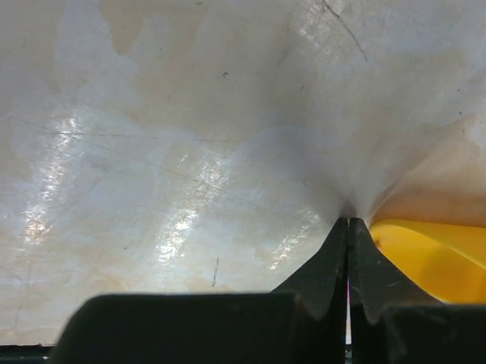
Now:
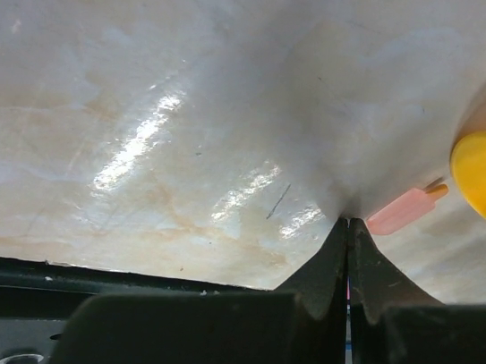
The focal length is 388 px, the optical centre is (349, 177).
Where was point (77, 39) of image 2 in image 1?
[0, 192]
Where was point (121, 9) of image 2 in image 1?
[22, 169]
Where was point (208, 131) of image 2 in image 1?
[126, 231]
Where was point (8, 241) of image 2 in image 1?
[4, 333]
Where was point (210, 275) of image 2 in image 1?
hidden
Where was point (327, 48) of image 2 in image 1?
[190, 159]
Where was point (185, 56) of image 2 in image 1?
[82, 187]
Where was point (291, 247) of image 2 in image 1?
hidden
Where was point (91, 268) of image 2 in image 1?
hidden
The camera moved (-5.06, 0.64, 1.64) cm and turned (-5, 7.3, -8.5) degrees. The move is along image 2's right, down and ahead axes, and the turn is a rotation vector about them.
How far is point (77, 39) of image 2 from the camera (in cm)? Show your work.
In image 1: (0, 192)
Lens distortion: too large to triangulate
Depth by eye ≈ 6.8 cm
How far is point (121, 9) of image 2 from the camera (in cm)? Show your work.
In image 1: (22, 169)
Lens distortion: small
Corrected for the turn = (22, 169) rotated by (5, -7.3, 8.5) degrees = (-70, 72)
Shift in x = -70 - 121 = -191 px
Pixels from centre = -70 - 349 = -419 px
Depth = (focal length · move right - pixels from centre · move ahead) / shift = (388 · (-5.06) - (-419) · 1.64) / (-191) = (-1963.28 - (-687.16)) / (-191) = -1276.12 / (-191) = 6.7 cm
